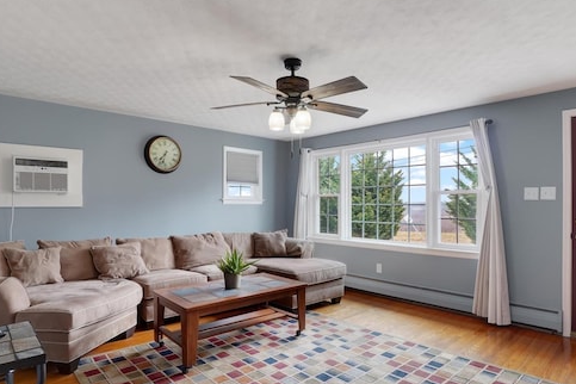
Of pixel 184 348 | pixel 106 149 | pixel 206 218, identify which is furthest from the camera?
pixel 206 218

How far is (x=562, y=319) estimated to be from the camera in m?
3.24

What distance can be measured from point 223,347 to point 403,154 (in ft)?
10.8

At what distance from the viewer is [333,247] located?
549cm

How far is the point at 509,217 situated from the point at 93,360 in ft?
13.4

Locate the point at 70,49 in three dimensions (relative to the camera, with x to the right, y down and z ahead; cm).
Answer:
(-157, -103, 274)

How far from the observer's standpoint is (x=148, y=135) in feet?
15.6

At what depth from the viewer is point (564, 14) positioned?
2061mm

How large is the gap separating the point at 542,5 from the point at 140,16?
91.3 inches

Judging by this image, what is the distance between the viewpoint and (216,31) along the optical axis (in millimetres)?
2399

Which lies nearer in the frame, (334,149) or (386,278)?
(386,278)

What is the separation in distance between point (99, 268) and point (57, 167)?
1232 mm

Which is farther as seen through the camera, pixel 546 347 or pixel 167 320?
pixel 167 320

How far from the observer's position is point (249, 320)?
10.7ft

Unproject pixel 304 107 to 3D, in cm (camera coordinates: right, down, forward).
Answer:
(14, -65, 282)

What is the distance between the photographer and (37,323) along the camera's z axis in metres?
2.66

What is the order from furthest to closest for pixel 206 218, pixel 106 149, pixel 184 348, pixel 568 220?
1. pixel 206 218
2. pixel 106 149
3. pixel 568 220
4. pixel 184 348

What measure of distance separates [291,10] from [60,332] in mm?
2699

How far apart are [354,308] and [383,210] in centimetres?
146

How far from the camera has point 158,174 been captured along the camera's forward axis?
15.8ft

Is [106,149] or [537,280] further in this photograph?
[106,149]

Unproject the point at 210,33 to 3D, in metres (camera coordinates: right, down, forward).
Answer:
(-0.50, -1.03, 2.43)

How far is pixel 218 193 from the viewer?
5.39 metres
